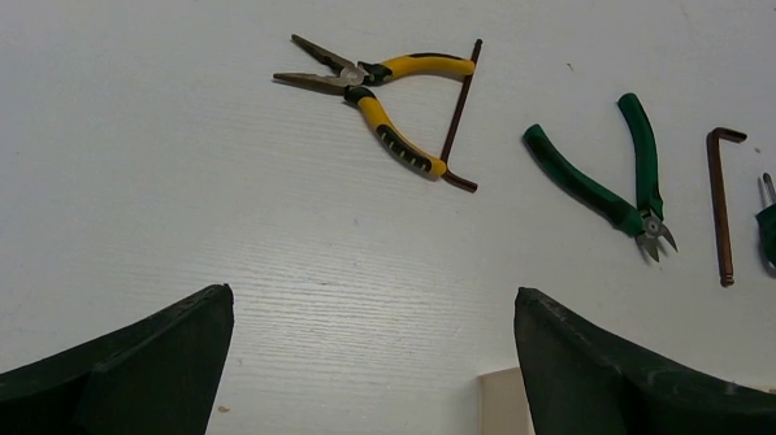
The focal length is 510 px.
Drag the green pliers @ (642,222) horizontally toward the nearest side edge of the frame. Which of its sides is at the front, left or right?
right
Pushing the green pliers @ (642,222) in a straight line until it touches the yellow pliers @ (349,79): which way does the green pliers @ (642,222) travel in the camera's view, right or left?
left
